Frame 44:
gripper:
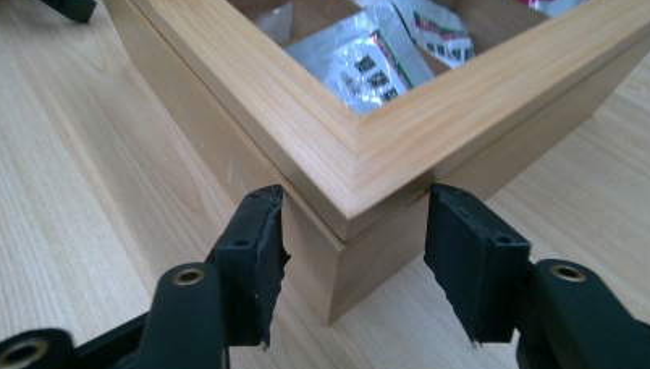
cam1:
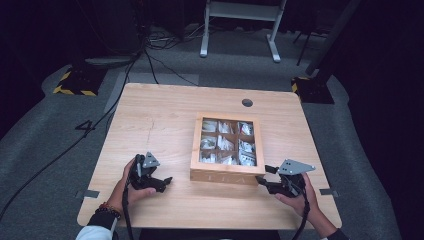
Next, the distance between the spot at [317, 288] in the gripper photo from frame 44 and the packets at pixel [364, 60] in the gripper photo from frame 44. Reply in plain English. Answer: That's roughly 88 mm.
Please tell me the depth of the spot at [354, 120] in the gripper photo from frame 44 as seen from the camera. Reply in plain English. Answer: 96 mm.
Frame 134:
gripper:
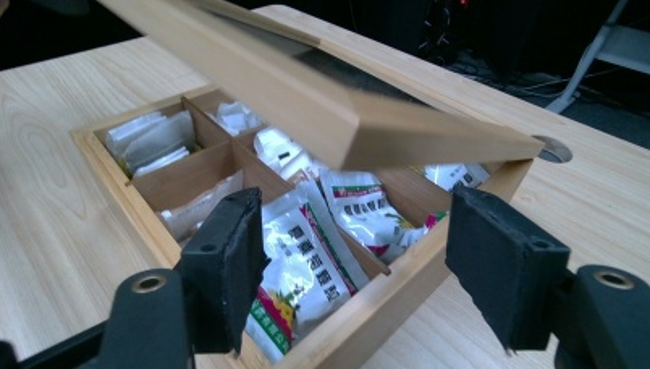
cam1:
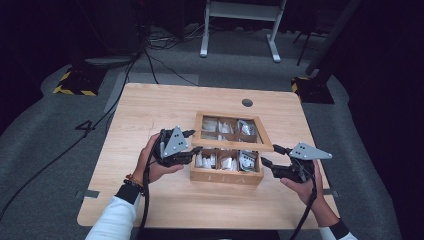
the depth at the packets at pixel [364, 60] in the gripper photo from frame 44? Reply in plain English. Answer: 139 mm, roughly.
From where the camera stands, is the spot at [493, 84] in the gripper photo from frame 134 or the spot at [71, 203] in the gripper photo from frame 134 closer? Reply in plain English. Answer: The spot at [71, 203] in the gripper photo from frame 134 is closer to the camera.
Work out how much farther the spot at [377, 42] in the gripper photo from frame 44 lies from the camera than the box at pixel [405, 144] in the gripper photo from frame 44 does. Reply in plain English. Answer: 47 mm more distance.
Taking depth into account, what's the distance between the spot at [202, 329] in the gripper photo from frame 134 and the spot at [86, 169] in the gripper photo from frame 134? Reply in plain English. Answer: Looks like 324 mm.
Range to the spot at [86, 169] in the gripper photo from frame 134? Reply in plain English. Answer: 322 mm from the camera.
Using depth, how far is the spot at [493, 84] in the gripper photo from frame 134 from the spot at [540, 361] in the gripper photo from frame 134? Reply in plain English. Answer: Close to 1924 mm.
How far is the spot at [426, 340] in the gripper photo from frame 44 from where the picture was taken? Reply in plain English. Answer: I'd say 148 mm.
